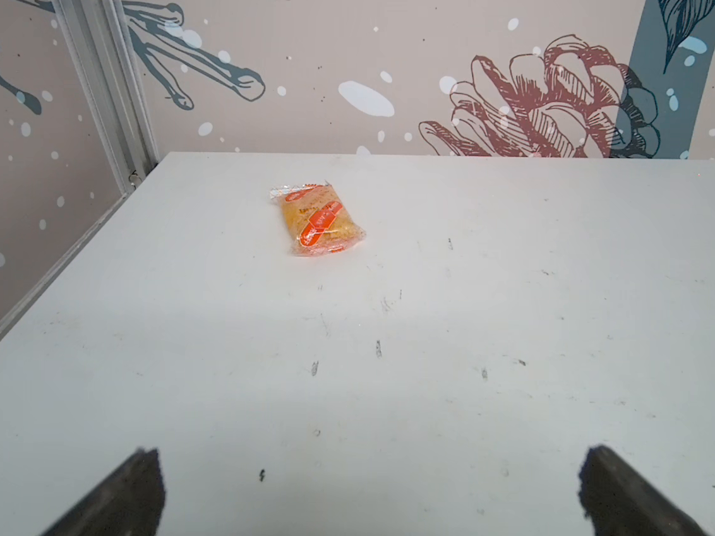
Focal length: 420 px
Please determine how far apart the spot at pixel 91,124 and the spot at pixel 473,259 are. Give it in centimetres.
Estimated: 40.4 cm.
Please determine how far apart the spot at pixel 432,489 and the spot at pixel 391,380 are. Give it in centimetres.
Estimated: 5.8 cm.
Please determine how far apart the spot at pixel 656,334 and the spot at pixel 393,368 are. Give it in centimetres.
Estimated: 16.8 cm.
